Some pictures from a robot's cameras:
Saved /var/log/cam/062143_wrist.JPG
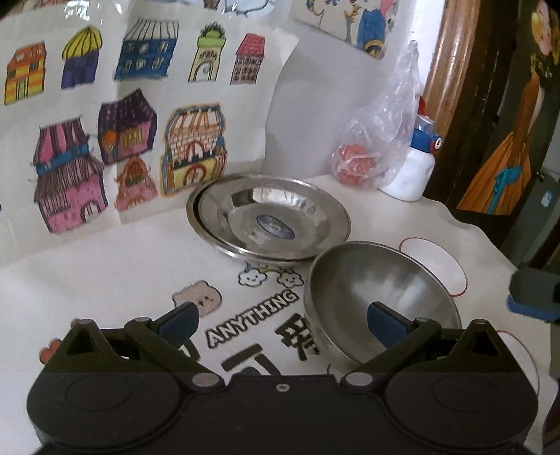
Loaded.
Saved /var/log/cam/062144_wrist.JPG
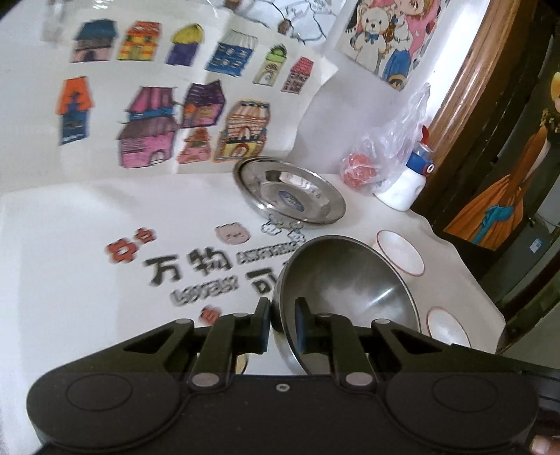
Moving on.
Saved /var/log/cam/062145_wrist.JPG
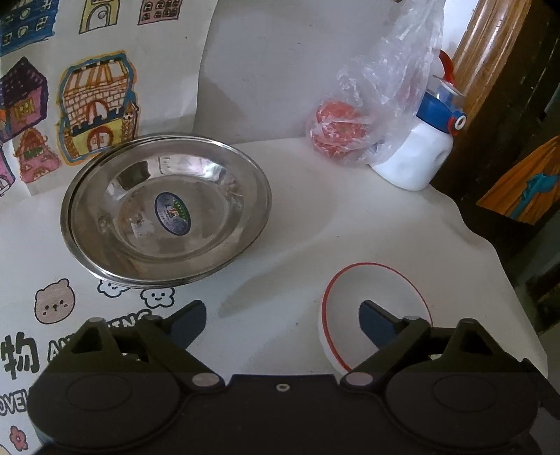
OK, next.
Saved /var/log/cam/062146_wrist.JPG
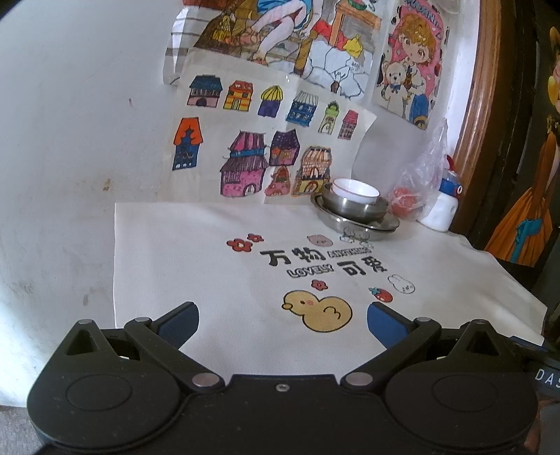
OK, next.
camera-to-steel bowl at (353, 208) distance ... 42 centimetres
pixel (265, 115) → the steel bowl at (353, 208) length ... 21 centimetres
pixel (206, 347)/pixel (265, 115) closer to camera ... Pixel (206, 347)
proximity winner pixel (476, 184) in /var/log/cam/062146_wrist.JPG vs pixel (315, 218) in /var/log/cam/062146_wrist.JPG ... Pixel (315, 218) in /var/log/cam/062146_wrist.JPG
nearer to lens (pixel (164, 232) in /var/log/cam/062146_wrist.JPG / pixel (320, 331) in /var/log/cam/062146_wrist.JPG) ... Pixel (320, 331) in /var/log/cam/062146_wrist.JPG
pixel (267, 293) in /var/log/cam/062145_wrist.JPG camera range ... 19 centimetres
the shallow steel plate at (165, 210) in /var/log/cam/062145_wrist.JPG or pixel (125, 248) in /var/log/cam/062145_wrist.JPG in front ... Pixel (125, 248) in /var/log/cam/062145_wrist.JPG
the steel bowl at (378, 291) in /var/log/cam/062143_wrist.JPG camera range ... 20 centimetres
